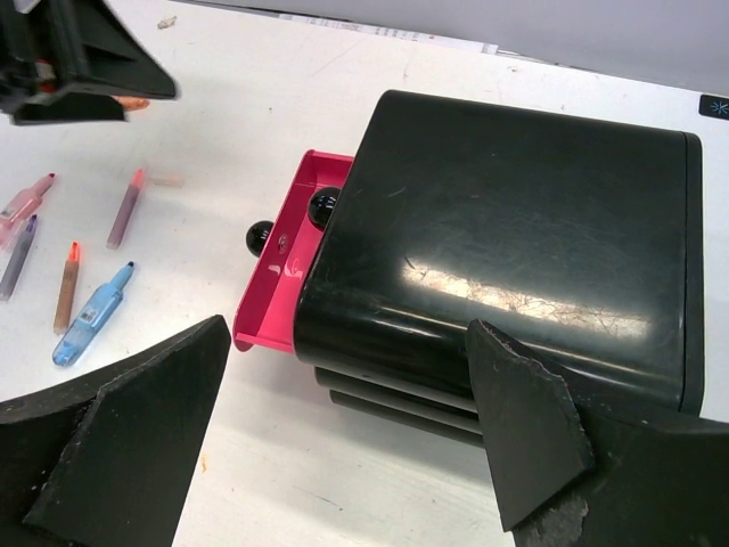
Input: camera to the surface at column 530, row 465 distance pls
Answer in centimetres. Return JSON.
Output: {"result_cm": 9.6}
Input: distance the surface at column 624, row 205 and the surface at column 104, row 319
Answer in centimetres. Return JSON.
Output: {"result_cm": 45.2}
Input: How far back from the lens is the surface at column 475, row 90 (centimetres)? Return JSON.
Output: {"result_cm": 53.5}
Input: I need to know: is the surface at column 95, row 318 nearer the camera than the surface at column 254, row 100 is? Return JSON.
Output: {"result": true}
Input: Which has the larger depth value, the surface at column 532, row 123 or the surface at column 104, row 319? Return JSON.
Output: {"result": "surface at column 104, row 319"}
